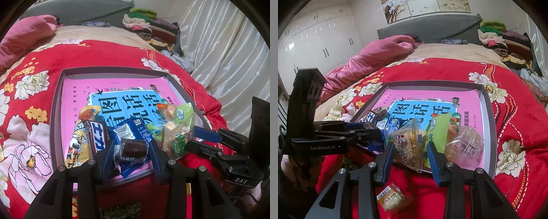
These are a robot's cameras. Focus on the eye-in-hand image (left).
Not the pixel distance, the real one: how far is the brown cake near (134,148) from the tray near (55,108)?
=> 0.134 meters
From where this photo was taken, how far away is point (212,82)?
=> 1.151 meters
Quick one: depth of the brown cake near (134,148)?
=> 0.110 meters
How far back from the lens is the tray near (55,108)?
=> 0.132 meters
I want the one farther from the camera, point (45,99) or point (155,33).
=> Point (155,33)
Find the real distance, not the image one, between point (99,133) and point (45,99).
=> 0.130 meters
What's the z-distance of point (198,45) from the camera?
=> 1.127 meters
